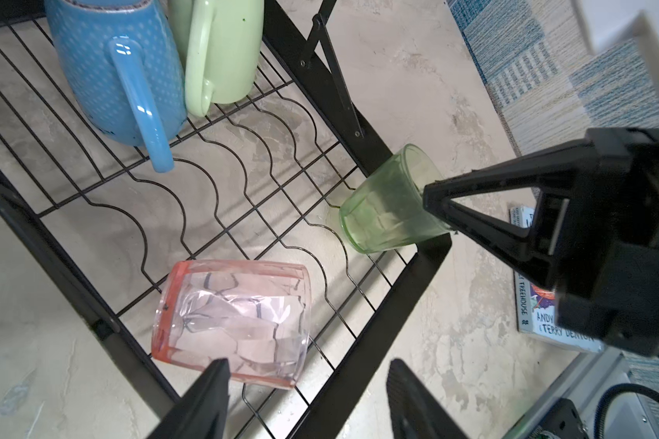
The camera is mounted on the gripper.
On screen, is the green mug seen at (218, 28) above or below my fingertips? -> Above
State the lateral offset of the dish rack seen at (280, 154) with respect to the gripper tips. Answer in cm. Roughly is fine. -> Left by 3 centimetres
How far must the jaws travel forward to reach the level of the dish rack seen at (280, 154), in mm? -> Roughly 229 millimetres
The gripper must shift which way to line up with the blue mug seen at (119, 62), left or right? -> Left
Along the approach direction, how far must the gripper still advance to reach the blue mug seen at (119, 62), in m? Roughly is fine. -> Roughly 0.11 metres
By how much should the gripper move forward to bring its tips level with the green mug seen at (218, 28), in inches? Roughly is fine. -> Roughly 7 inches
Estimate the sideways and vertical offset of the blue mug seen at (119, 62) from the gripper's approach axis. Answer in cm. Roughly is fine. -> Left by 11 centimetres, up by 10 centimetres
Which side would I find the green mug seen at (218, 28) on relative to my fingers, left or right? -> Left
